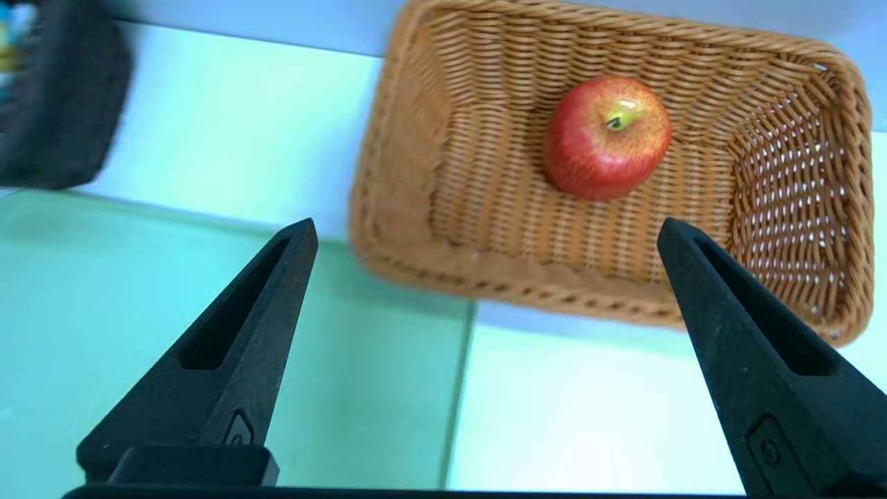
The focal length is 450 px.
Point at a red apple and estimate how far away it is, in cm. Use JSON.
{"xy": [608, 136], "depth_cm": 27.6}
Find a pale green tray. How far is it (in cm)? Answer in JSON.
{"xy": [115, 269], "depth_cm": 34.0}
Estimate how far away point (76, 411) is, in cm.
31.6
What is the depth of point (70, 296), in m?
0.335
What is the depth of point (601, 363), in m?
0.322
